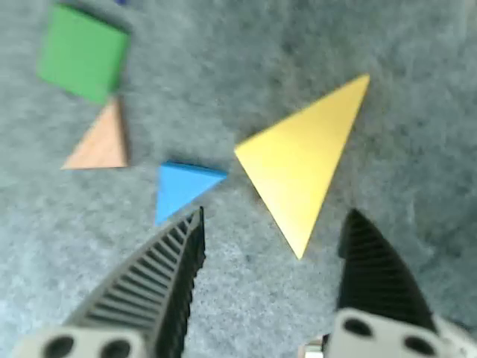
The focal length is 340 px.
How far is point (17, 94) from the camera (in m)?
0.17
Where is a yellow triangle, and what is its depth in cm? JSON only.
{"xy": [306, 156], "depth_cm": 15.7}
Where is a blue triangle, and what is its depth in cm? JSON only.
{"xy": [182, 189], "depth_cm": 16.4}
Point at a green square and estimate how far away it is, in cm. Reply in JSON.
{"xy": [81, 52], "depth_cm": 14.7}
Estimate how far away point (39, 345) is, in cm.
6.7
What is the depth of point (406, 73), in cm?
14.8
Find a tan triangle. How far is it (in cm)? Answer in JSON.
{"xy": [101, 142], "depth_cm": 15.9}
